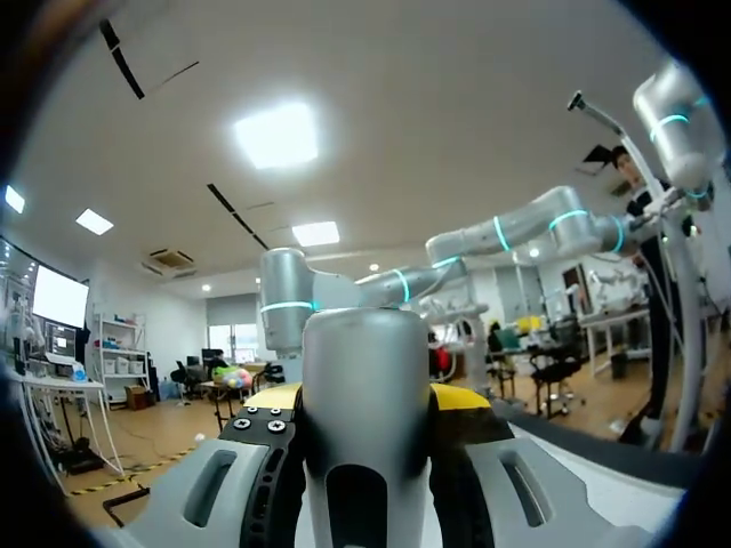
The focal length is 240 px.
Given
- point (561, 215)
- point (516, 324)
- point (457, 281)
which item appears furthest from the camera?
point (516, 324)

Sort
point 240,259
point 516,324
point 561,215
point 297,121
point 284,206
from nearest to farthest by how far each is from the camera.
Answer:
point 561,215 → point 297,121 → point 284,206 → point 240,259 → point 516,324

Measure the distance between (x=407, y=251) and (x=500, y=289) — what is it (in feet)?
7.759

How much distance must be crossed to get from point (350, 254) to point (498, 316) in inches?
132.38

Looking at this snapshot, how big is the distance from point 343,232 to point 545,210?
3.121 metres

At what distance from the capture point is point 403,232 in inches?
144.67

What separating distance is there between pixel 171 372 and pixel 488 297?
6.592 meters

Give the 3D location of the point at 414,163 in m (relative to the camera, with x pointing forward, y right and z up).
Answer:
(2.205, 0.430, 1.193)

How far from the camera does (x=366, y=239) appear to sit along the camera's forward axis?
12.270 feet

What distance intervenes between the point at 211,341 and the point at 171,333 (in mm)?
990

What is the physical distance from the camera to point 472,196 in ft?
9.341

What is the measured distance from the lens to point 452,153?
2073mm

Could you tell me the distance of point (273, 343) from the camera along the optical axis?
0.390 m

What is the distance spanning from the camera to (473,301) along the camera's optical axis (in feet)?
6.462

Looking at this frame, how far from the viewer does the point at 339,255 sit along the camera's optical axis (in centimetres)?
407.7

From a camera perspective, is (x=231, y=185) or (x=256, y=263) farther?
(x=256, y=263)

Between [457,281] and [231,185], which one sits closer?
[457,281]

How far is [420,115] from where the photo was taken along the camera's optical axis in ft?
5.302

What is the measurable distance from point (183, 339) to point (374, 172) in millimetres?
5169

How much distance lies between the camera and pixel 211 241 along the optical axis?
2913 millimetres

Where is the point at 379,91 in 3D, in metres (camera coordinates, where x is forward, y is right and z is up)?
(1.368, 0.062, 1.395)

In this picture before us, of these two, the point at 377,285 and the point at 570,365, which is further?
the point at 570,365

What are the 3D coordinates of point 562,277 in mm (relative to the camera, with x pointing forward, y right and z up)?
(4227, 4327, 96)
